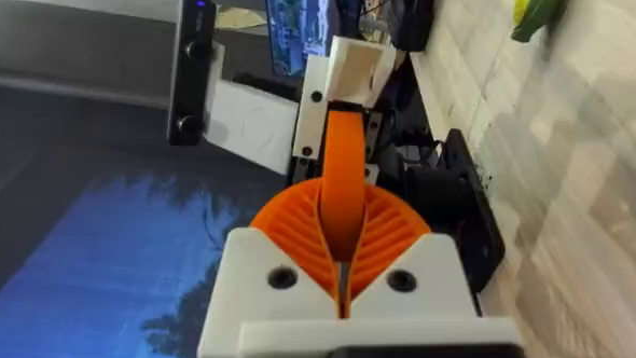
- In this picture, how far from the camera is the spot at pixel (137, 196)?
[A] 4.31 meters [B] 2.49 meters [C] 0.83 meters [D] 1.44 meters
- B
- Camera distance of the spot at pixel (232, 210)?
[A] 2.50 meters [B] 1.41 meters
- A
- How far away from the viewer does the spot at pixel (571, 310) sit?
[A] 0.08 meters [B] 0.15 meters [C] 0.05 meters [D] 0.26 meters
- D
- Which object lies further away from the lens, the spot at pixel (233, 134) or the spot at pixel (7, 42)?
[A] the spot at pixel (233, 134) [B] the spot at pixel (7, 42)
- B
- At what distance from the camera does the spot at pixel (40, 19) appear?
[A] 5.97 meters [B] 4.01 meters [C] 2.69 meters [D] 8.89 meters
- C
- Estimate the true distance between the spot at pixel (137, 196) and the spot at pixel (7, 42).
[A] 1.53 meters [B] 7.10 meters [C] 4.26 meters [D] 2.55 meters
- A
- Depth reading at the spot at pixel (30, 76)?
[A] 2.93 meters [B] 1.44 meters
- A
